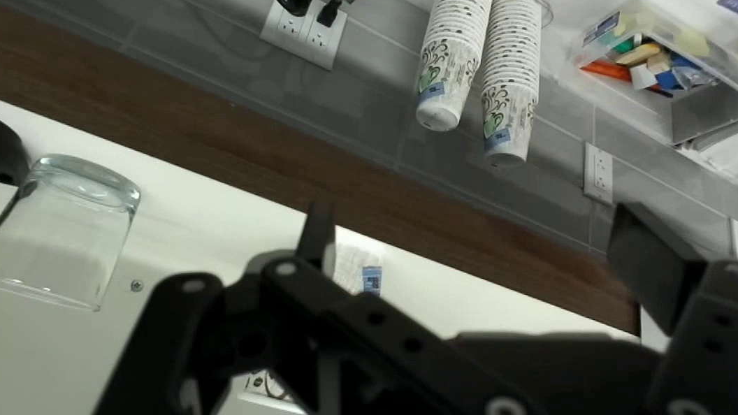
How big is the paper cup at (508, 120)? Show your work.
Actual span ~ 12.4 cm
Edges: (508, 83), (508, 166)
Span in the image = 166 - 83 = 83 px
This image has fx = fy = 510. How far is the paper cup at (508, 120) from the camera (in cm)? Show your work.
Depth = focal length * actual span / span in the image = 510 * 12.4 / 83 = 76.2 cm
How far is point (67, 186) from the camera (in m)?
0.33
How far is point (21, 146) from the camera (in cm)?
32.5
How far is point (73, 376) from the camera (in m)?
0.50
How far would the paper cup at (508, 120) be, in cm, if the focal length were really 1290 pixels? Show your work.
Depth = focal length * actual span / span in the image = 1290 * 12.4 / 83 = 192.7 cm
